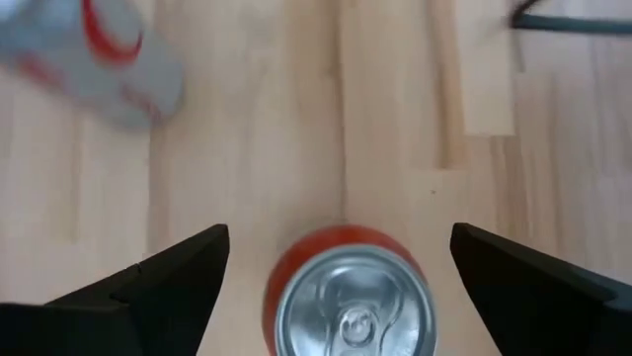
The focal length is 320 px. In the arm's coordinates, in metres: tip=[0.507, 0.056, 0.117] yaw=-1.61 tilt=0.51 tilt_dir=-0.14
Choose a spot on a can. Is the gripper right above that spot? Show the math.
Can: pixel (350, 307)
Going straight down, the gripper lands at: (345, 234)
Gap right in the picture ≈ 0.001 m
Gap up in the picture ≈ -0.023 m
Picture right, in the arm's axes = (cos(yaw), sin(yaw)) = (cos(-1.61), sin(-1.61)) = (-0.039, -0.999)
Picture up, in the arm's axes = (-sin(yaw), cos(yaw)) = (0.999, -0.039)
Move = gap right × picture right + gap up × picture up = 0.001 × (-0.039, -0.999) + (-0.023) × (0.999, -0.039) = (-0.023, 0.000) m
Target = tip + move = (0.507, 0.056) + (-0.023, 0.000) = (0.484, 0.056) m
Distance to move = √((-0.023)² + 0.000²) = 0.023 m
Lined up (within 0.02 m)? 0.023 ≥ 0.02, so no
